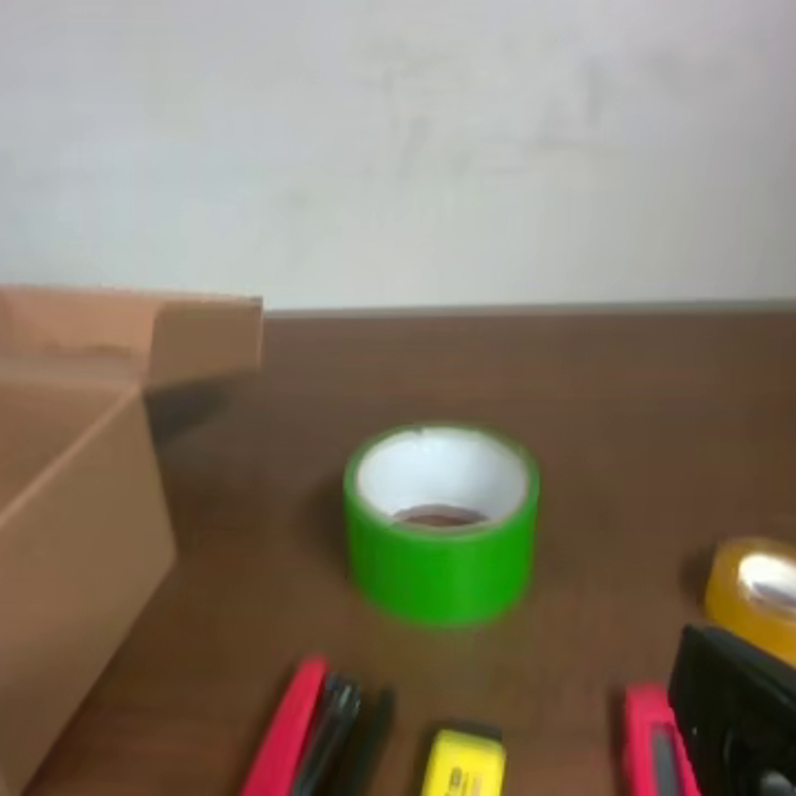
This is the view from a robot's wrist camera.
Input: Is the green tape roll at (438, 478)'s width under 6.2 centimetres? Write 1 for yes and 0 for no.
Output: 0
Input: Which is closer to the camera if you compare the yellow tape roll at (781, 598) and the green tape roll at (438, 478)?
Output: The yellow tape roll.
